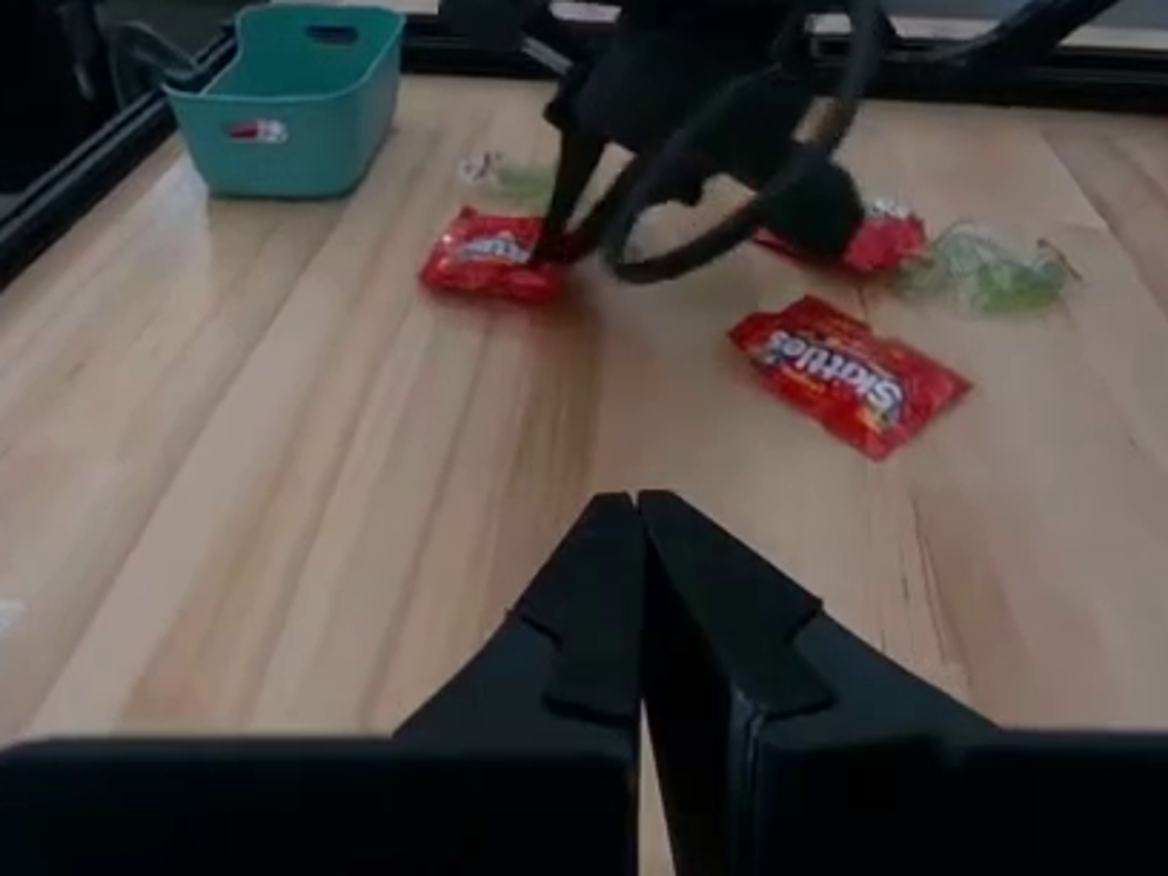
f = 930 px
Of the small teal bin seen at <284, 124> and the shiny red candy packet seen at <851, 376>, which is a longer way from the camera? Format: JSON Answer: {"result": "small teal bin"}
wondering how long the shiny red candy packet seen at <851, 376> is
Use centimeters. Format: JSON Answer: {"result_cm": 8.2}
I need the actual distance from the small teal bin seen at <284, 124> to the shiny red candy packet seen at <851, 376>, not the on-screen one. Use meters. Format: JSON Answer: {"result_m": 0.291}
